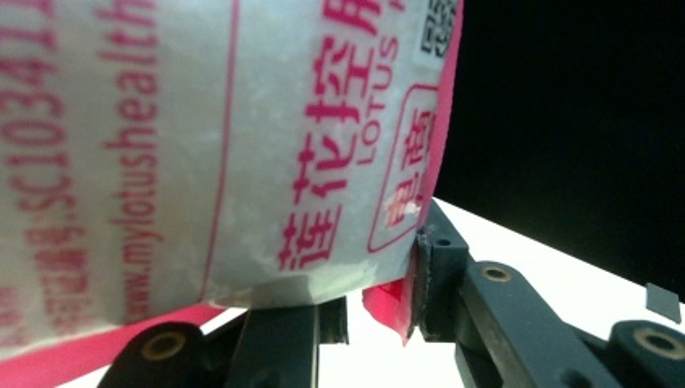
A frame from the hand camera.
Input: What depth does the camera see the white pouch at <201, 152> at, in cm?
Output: 4.4 centimeters
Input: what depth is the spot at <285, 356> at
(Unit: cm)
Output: 5.2 centimeters
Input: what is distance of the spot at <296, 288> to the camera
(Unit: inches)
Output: 2.5 inches
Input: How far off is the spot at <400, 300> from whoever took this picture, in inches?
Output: 3.4 inches
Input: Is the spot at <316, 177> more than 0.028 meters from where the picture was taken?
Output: yes
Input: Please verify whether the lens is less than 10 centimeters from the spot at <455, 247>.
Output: yes
